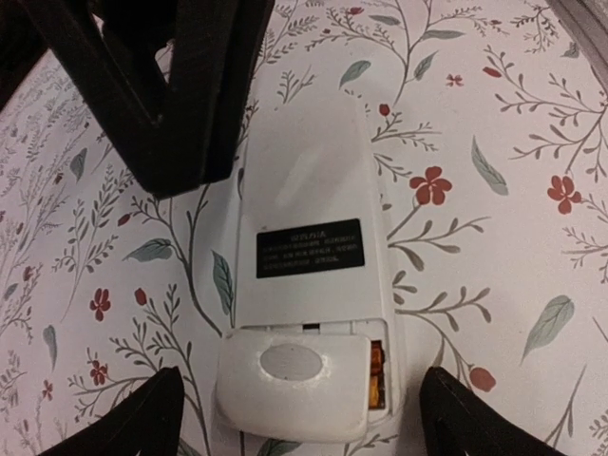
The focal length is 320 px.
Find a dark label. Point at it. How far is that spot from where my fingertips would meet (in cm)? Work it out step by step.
Where the fingertips would meet: pixel (302, 390), depth: about 9.3 cm
Dark label: pixel (328, 246), depth: about 10.7 cm
Forward = object depth - fingertip depth = 10.7 - 9.3 = 1.4 cm
Right of the fingertips: about 0.9 cm
Down from the fingertips: about -4.5 cm
Distance = sqrt(forward^2 + right^2 + down^2) = sqrt(1.4^2 + 0.9^2 + (-4.5)^2) = 4.8 cm
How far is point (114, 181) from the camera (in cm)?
17.9
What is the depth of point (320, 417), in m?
0.084
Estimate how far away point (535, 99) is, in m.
0.131
